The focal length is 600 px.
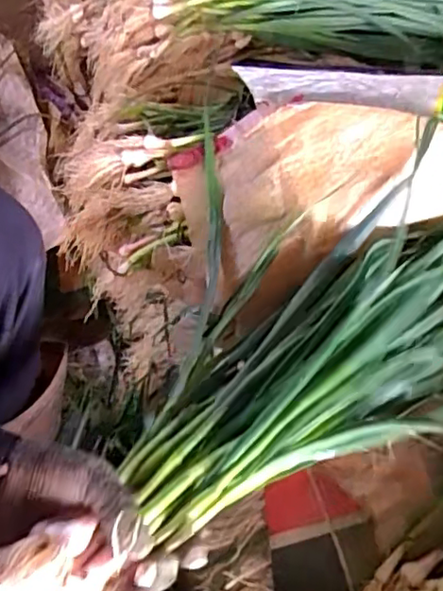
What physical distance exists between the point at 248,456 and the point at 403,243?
27.1cm

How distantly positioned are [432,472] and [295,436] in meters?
0.178

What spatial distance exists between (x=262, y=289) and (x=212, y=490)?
0.705 feet

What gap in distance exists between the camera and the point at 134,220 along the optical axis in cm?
61.9

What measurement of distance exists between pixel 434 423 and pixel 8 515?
32.4 cm

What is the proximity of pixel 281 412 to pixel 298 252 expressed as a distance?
0.180 meters

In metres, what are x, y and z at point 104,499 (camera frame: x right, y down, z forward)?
(-0.070, 0.118, 0.355)

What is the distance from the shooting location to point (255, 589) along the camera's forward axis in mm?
492

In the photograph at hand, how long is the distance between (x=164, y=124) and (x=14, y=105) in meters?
0.473

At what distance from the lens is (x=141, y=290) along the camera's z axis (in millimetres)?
778

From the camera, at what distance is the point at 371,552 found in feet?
1.647

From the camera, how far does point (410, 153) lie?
557mm

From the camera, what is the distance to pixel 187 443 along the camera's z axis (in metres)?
0.409

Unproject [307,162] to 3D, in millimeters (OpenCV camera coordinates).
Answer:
(77, -126, 566)

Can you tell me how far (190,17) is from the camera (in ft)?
2.442

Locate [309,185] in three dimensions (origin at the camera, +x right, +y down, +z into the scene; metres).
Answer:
(0.078, -0.103, 0.564)

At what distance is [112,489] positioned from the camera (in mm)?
361

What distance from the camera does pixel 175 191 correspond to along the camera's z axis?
1.998ft
